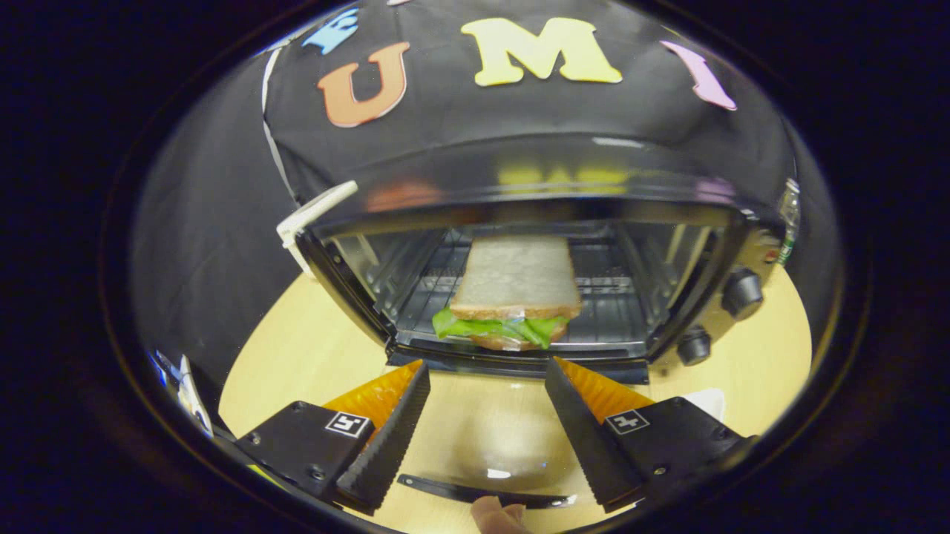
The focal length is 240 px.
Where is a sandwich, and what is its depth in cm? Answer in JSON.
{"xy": [513, 308], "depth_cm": 20.5}
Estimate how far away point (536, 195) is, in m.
0.109
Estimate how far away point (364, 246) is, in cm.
21.4
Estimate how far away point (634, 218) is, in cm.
9.6
